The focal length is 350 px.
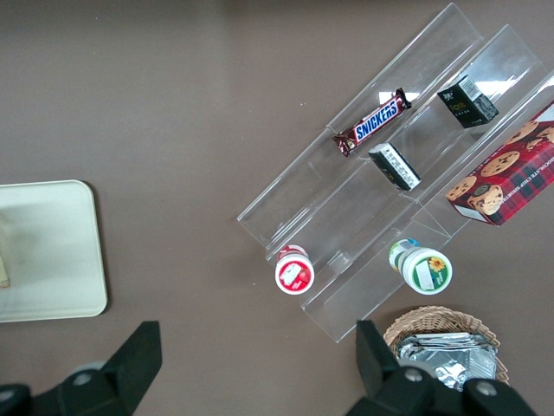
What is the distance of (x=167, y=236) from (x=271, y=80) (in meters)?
0.338

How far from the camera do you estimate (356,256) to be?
1.839 ft

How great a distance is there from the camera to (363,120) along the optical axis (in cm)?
53.2

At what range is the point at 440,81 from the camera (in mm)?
539

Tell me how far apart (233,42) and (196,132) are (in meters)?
0.166

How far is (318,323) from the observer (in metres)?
0.627

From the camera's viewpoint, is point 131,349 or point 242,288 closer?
point 131,349

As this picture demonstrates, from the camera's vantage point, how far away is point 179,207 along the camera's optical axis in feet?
2.056

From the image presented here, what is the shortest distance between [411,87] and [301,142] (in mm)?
213

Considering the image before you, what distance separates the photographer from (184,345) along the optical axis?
0.651m

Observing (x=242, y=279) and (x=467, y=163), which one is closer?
(x=467, y=163)

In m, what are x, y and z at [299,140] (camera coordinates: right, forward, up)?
(0.031, 0.612, 0.115)

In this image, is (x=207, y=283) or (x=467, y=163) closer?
(x=467, y=163)

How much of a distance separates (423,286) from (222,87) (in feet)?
1.484

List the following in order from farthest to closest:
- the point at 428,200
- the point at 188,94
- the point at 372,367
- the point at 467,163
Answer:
the point at 188,94 > the point at 428,200 > the point at 467,163 > the point at 372,367

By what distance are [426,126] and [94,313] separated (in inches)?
27.19

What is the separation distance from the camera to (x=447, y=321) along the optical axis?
62.2cm

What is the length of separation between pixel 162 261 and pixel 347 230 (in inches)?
13.64

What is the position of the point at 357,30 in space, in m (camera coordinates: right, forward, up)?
(0.129, 0.591, 0.299)

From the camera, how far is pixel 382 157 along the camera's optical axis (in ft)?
1.514

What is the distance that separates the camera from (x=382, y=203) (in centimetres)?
61.9

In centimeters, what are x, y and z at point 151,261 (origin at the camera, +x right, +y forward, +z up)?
(-24.3, 63.8, -10.4)

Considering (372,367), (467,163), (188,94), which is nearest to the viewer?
(372,367)
